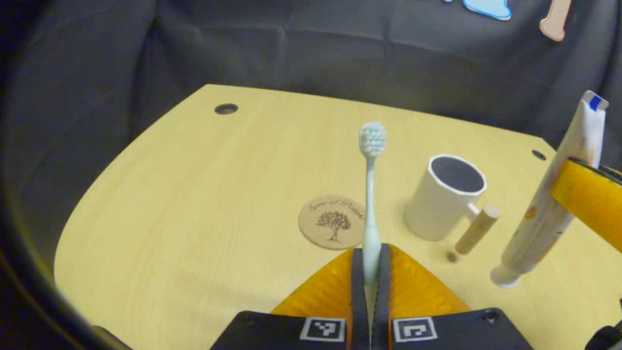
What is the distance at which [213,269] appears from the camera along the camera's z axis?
230mm

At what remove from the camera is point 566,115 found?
0.541m

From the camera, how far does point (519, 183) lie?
389 mm

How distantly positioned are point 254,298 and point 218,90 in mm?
723

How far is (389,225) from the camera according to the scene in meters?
0.311

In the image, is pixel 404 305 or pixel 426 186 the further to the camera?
pixel 426 186

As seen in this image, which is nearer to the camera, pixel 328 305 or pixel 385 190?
pixel 328 305

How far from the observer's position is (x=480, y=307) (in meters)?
0.189

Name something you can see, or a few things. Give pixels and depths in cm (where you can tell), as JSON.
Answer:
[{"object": "white cup", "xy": [441, 196], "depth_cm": 24.2}, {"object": "light wooden desk", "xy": [186, 205], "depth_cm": 30.5}, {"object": "pale toothbrush", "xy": [371, 189]}, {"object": "tube", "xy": [540, 226]}, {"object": "round wooden coaster", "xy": [332, 221], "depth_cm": 30.5}]

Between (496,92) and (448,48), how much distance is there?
0.846 feet

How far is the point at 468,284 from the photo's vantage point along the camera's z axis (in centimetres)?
22.2

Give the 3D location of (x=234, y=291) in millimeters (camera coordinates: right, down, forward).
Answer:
(-84, 133, 213)

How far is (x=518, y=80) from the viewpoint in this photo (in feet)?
1.810

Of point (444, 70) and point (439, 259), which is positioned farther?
point (444, 70)

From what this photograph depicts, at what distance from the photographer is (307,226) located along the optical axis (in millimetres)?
295

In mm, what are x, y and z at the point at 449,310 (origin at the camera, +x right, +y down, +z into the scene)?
(49, 65, 72)

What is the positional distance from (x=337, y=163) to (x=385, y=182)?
0.309 feet

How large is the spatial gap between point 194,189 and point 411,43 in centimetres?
73.9
